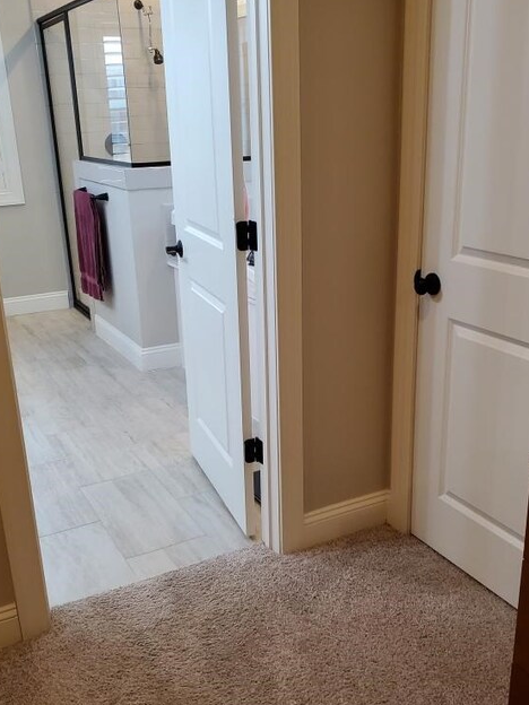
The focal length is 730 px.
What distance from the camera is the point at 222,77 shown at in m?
2.09

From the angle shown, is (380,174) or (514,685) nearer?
(514,685)

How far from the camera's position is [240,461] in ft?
7.82

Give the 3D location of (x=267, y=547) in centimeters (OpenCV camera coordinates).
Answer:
(1, 64, 237)

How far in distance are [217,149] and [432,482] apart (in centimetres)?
121

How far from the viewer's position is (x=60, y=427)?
343cm

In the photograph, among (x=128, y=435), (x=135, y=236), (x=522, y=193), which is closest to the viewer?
(x=522, y=193)

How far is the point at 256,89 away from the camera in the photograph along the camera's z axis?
1.97m

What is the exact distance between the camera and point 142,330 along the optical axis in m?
4.11

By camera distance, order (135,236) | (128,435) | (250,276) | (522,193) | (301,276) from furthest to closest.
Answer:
1. (135,236)
2. (128,435)
3. (250,276)
4. (301,276)
5. (522,193)

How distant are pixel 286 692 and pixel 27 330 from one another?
3.72m

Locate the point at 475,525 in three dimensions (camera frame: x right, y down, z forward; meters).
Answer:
(0.62, 0.51, 2.09)

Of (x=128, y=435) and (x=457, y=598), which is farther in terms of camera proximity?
(x=128, y=435)

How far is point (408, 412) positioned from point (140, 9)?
276 cm

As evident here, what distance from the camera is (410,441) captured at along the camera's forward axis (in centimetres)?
231

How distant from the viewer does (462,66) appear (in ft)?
6.16

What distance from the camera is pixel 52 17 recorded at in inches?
180

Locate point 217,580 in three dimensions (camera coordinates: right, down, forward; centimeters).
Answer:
(-14, 70, 221)

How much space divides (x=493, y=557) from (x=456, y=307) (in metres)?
0.72

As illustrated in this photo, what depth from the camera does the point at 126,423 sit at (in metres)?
3.46

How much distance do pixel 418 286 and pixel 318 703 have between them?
1160 mm

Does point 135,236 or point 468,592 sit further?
point 135,236

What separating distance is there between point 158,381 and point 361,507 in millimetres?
1856
